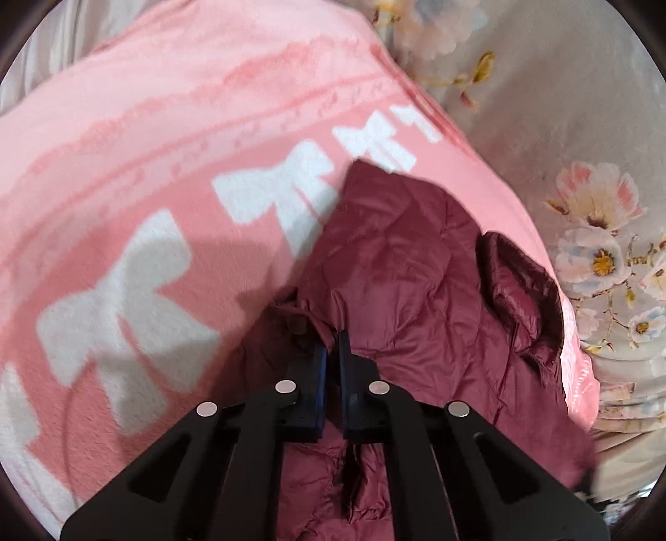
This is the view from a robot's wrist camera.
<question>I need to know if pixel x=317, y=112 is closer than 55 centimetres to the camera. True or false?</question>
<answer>True</answer>
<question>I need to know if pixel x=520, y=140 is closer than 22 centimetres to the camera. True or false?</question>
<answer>False</answer>
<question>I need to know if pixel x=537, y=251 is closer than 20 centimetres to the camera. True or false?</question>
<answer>False</answer>
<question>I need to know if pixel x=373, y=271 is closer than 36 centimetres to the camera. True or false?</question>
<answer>True</answer>
